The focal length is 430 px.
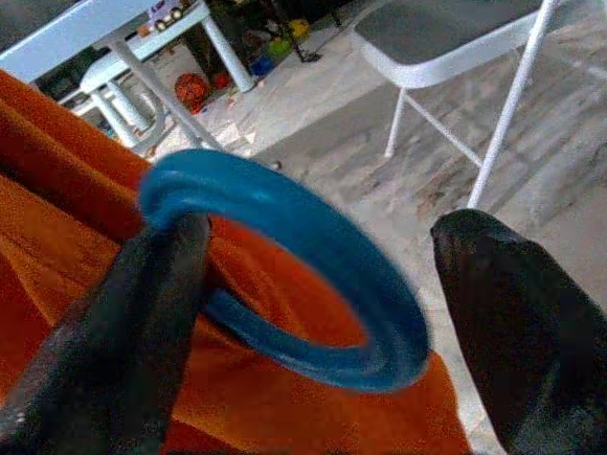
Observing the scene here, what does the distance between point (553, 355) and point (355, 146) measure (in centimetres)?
126.6

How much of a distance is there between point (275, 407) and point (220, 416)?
14 mm

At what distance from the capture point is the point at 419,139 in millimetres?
1183

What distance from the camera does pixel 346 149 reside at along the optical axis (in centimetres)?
130.6

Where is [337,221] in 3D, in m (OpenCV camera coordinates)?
(0.005, -0.001, 0.065)

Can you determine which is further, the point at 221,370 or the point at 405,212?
the point at 405,212

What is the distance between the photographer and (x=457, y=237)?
0.301 feet

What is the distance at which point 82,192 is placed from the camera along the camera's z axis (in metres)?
0.087

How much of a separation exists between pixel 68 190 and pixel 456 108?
1258 mm

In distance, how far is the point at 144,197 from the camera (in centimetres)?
7.5

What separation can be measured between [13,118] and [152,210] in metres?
0.036

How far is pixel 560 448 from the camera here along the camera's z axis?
2.48 inches

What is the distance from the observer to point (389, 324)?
67 mm

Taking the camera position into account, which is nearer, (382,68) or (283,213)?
(283,213)

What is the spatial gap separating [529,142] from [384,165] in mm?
350

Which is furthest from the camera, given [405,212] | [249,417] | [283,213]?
[405,212]

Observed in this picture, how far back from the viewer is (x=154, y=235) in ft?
0.249

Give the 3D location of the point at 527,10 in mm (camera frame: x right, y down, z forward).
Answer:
(353, -341, 668)

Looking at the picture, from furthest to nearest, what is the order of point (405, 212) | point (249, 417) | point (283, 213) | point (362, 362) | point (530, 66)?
point (405, 212) > point (530, 66) > point (249, 417) > point (362, 362) > point (283, 213)

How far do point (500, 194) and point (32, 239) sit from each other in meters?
0.992

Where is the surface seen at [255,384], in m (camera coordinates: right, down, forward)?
(-0.012, 0.039, 0.107)

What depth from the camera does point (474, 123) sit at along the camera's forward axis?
112.3cm
